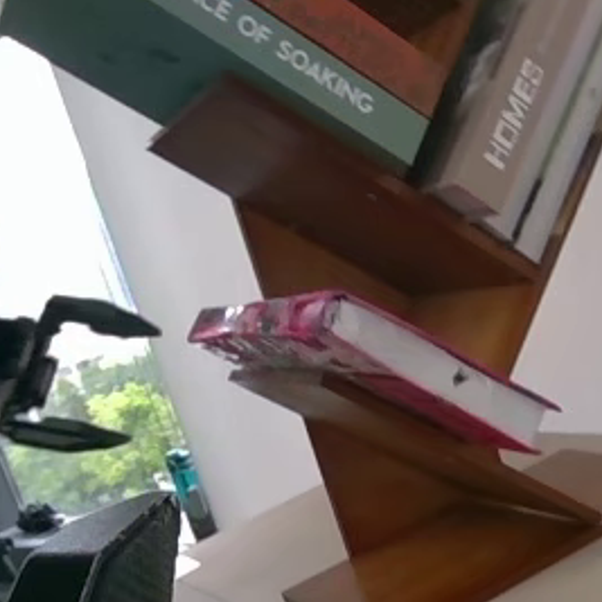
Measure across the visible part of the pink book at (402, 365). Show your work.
Actual size ≈ 19.2 cm
Endpoints: (225, 307), (544, 412)
Apparent size = √((544 − 225)² + (412 − 307)²) = 336 px
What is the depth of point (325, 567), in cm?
71.1
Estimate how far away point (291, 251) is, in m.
0.667
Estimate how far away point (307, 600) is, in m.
0.641
